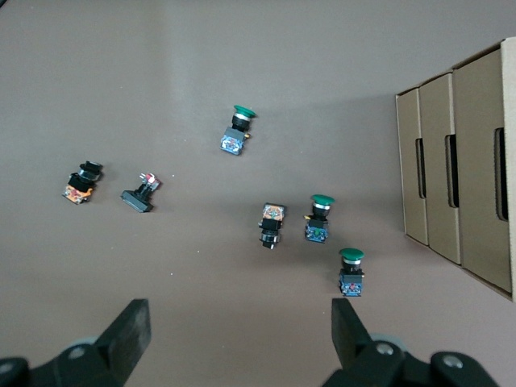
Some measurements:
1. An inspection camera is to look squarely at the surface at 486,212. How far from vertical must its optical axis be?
roughly 88 deg
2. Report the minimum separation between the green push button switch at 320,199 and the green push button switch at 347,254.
roughly 87 mm
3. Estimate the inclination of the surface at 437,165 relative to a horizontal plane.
roughly 90 deg
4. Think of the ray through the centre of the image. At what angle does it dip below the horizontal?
roughly 83 deg
